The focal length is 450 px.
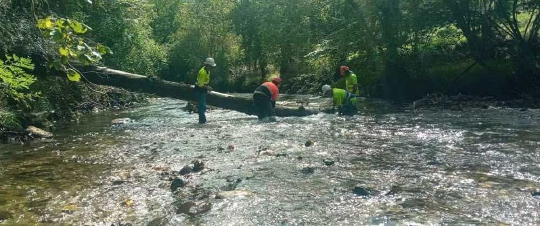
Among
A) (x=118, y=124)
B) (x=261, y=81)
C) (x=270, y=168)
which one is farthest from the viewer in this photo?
(x=261, y=81)

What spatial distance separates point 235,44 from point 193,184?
41.7 metres

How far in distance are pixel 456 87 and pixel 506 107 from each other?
4999 millimetres

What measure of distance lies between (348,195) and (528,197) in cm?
269

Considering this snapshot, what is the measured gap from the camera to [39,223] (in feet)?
21.2

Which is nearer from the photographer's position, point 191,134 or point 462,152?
point 462,152

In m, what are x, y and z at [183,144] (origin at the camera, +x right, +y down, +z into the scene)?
(-2.44, 0.87, 12.66)

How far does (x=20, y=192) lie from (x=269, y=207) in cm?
460

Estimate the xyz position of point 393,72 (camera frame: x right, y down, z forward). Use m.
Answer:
(7.00, -2.28, 25.52)

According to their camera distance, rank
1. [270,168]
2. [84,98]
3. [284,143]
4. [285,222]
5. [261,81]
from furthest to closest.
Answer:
[261,81] → [84,98] → [284,143] → [270,168] → [285,222]

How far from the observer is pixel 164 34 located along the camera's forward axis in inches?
2514

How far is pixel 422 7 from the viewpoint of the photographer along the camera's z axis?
22.9 m

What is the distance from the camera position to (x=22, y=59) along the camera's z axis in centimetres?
955

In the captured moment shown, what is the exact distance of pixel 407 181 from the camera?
799cm

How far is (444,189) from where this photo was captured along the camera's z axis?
24.4 feet

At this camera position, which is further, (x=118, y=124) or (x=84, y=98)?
(x=84, y=98)

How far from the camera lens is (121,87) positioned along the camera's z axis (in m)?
17.5

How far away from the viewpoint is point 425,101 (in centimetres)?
2173

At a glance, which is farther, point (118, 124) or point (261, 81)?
point (261, 81)

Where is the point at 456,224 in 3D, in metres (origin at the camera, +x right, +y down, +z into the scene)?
(2.44, 1.46, 5.90)

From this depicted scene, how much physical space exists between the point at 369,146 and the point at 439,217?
17.1 feet

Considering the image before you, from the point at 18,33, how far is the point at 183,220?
10.6 m

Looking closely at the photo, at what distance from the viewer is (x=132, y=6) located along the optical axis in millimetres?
27141
